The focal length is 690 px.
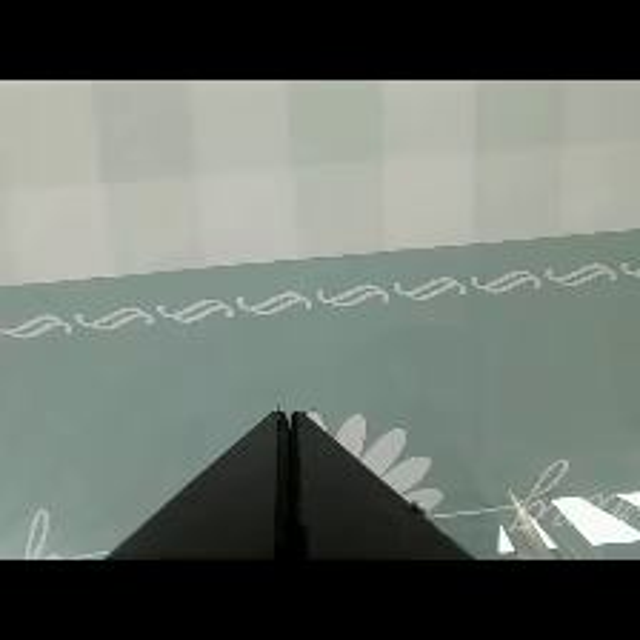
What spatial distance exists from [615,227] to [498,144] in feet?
0.226

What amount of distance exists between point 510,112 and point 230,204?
0.417ft

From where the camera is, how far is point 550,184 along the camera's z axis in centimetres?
30.6

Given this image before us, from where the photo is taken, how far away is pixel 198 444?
1.059ft

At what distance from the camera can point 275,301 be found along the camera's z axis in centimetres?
30.9

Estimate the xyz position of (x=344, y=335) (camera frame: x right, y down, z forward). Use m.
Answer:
(0.021, 0.002, 0.316)

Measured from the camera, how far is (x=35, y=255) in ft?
0.965

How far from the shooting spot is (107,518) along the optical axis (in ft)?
1.072

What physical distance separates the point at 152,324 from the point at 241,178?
7.5cm

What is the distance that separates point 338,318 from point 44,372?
0.135 metres

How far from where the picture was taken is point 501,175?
30.3cm

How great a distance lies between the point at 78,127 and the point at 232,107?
64 millimetres

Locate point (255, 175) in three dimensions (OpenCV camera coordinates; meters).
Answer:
(-0.018, -0.067, 0.294)

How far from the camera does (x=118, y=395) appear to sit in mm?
313

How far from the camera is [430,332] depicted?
1.048 feet

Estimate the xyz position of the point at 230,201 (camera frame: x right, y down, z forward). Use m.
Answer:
(-0.029, -0.056, 0.296)

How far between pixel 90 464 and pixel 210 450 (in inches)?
2.20

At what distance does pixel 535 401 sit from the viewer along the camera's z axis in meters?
0.333
